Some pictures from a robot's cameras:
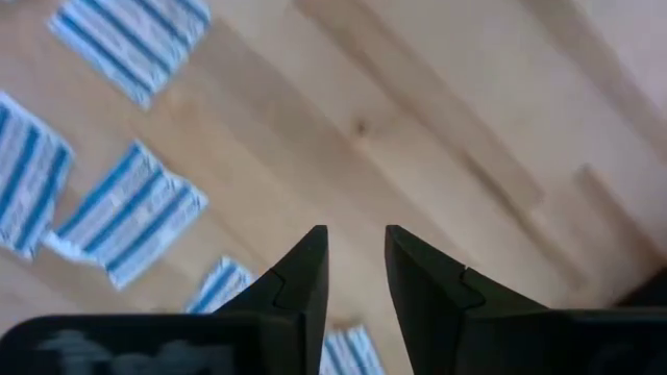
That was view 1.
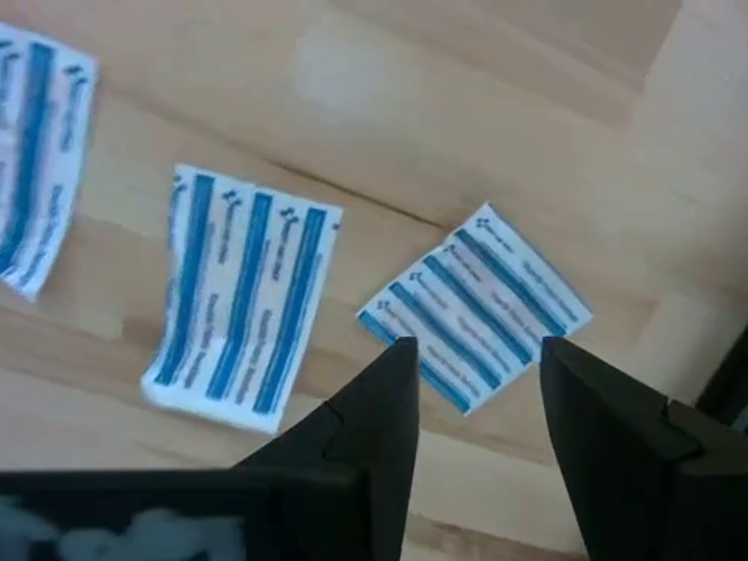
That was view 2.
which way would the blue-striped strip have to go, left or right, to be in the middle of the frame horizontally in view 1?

right

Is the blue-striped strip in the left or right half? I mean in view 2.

left

